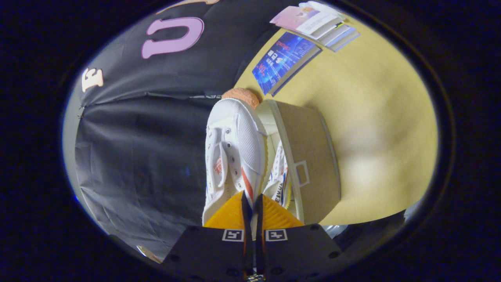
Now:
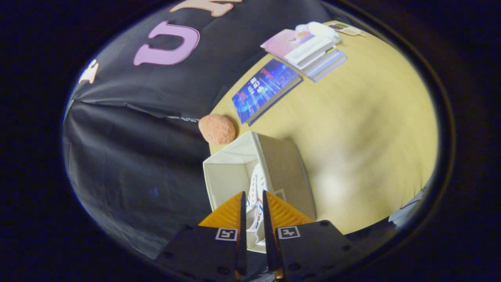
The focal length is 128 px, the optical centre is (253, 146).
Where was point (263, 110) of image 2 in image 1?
[285, 80]
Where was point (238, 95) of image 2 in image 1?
[258, 68]
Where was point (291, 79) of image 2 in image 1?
[308, 49]
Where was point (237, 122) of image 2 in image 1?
[260, 93]
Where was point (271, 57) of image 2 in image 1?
[284, 31]
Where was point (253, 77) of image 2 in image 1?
[270, 50]
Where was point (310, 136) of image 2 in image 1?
[336, 106]
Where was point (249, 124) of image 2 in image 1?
[272, 95]
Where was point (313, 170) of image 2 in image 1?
[338, 141]
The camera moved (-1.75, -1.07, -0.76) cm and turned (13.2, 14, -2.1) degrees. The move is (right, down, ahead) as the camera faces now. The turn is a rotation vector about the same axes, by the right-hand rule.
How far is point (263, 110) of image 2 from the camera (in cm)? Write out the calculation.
Same point in image 1: (285, 80)
Lens distortion: too large to triangulate
Depth by eye ~ 42.9 cm
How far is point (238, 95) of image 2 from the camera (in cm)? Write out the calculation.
Same point in image 1: (258, 68)
Lens distortion: too large to triangulate
Depth by eye ~ 49.8 cm
